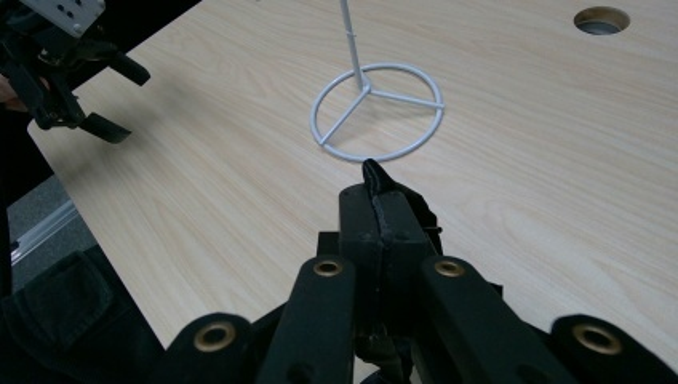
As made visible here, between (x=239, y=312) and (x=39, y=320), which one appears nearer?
(x=239, y=312)

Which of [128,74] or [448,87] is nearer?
[448,87]

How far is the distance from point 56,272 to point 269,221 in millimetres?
251

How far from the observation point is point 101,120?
335 millimetres

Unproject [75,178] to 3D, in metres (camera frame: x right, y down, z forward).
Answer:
(-0.310, -0.016, 0.408)

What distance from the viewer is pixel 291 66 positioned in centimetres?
43.2

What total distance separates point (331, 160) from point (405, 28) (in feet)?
0.691

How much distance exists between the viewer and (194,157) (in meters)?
0.383

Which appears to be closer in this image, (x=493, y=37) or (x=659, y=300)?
(x=659, y=300)

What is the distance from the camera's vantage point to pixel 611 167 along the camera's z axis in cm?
27.1

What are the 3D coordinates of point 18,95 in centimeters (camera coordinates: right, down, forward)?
(-28.5, -8.6, 30.8)

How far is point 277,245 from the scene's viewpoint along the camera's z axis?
0.299 metres

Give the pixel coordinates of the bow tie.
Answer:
(371, 173)

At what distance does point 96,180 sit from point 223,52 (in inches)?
9.19

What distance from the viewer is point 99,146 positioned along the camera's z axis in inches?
16.95

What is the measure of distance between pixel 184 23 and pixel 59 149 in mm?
269

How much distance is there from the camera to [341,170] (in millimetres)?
327

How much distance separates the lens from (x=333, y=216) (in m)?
0.302
